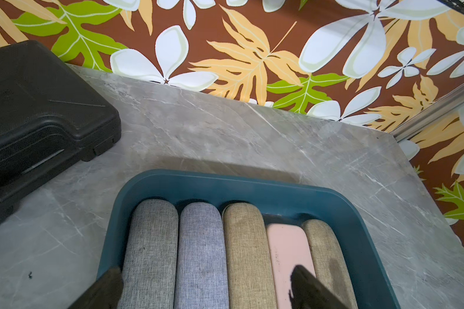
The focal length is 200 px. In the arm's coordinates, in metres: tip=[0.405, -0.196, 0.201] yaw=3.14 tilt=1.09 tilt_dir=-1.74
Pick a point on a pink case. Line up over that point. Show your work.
Pink case: pixel (288, 245)
Spot straight below the gripper: (165, 296)
Error right in the image ~ 0.171 m
Error up in the image ~ 0.059 m
Image right, in the arm's axes = (cos(yaw), sin(yaw)) = (cos(3.14), sin(3.14)) = (-1.000, 0.002)
Image up, in the arm's axes = (-sin(yaw), cos(yaw)) = (-0.002, -1.000)
Move = error right * image right + error up * image up = 0.171 * (-1.000, 0.002) + 0.059 * (-0.002, -1.000) = (-0.171, -0.059) m
New position = tip + move = (0.405, -0.196) + (-0.171, -0.059) = (0.234, -0.255) m
Length of the move = sqrt((-0.171)**2 + (-0.059)**2) = 0.181 m
Lined up before the move (within 0.02 m)? 0.181 >= 0.02, so no
